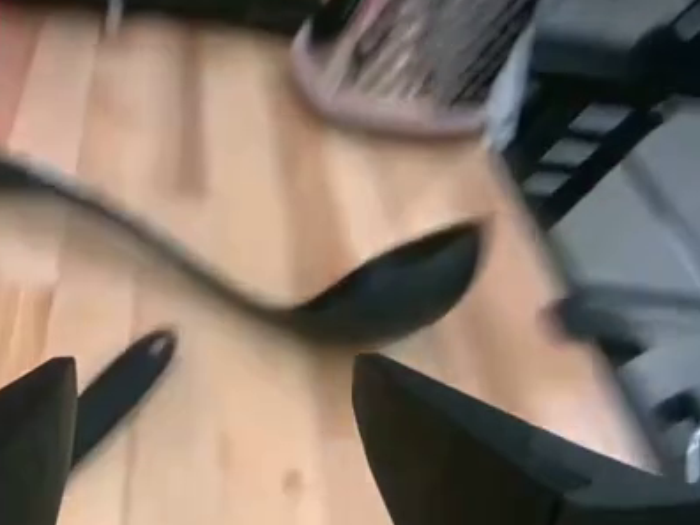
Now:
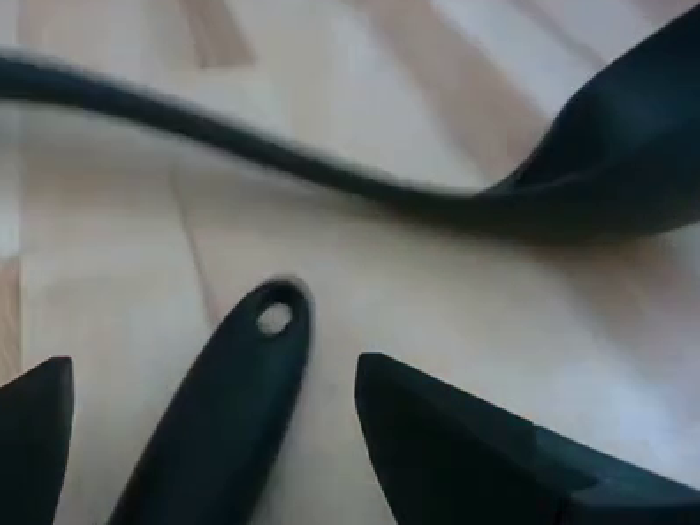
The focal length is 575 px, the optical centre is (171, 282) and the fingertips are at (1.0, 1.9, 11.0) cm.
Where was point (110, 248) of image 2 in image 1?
[97, 295]
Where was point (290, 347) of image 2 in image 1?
[159, 361]
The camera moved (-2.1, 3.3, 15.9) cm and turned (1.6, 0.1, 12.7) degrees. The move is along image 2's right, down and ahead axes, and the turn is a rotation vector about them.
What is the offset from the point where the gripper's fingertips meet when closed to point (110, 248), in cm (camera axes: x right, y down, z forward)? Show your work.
Match in image 1: (97, 295)
Lens distortion: small
Without the rotation = (97, 295) rotated by (-1.6, -0.1, -12.7) degrees = (102, 327)
Parallax in y = 327 − 248 = 79 px
Pixels from centre = 327 − 282 = 45 px
Depth = (focal length × move down − pixels from centre × move ahead) / parallax = (575 × 3.3 − 45 × 15.9) / 79 = (1897.5 − 715.5) / 79 = 1182 / 79 = 15.0 cm
Right of the camera = (x − centre x) × depth / focal length = (110 − 171) × 15.0 / 575 = -1.6 cm
Down from the camera = (y − centre y) × depth / focal length = (248 − 282) × 15.0 / 575 = -0.9 cm
Offset = (right, down, depth) − fingertips = (-1.6, -0.9, 15.0) − (1.0, 1.9, 11.0) = (-2.6, -2.8, 4.0) cm
Is that point where the fingertips would close? no
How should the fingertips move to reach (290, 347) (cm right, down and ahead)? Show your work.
Match in image 1: (159, 361)
Lens distortion: small
Without the rotation = (159, 361) rotated by (-1.6, -0.1, -12.7) degrees = (177, 378)
Parallax in x = 177 − 290 = -113 px
Pixels from centre = 177 − 171 = 6 px
Depth = (focal length × move right − pixels from centre × move ahead) / parallax = (575 × (-2.1) − 6 × 15.9) / (-113) = (-1207.5 − 95.4) / (-113) = -1302.9 / (-113) = 11.5 cm
Right of the camera = (x − centre x) × depth / focal length = (290 − 171) × 11.5 / 575 = 2.4 cm
Down from the camera = (y − centre y) × depth / focal length = (347 − 282) × 11.5 / 575 = 1.3 cm
Offset = (right, down, depth) − fingertips = (2.4, 1.3, 11.5) − (1.0, 1.9, 11.0) = (1.4, -0.6, 0.5) cm
Is that point where the fingertips would close? maybe
